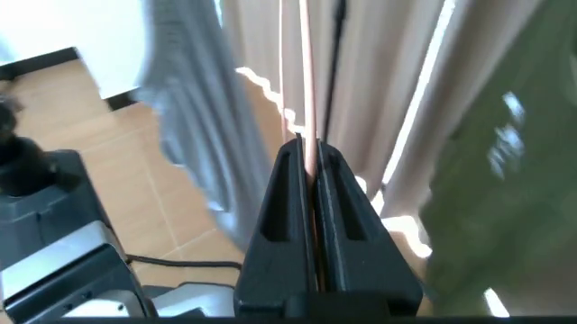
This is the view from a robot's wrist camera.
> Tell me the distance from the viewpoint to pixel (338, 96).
1.12 m
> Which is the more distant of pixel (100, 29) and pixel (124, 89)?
pixel (124, 89)
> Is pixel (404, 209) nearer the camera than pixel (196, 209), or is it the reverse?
pixel (404, 209)
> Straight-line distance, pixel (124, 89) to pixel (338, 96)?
1.39 m
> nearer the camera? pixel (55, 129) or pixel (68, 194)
pixel (68, 194)
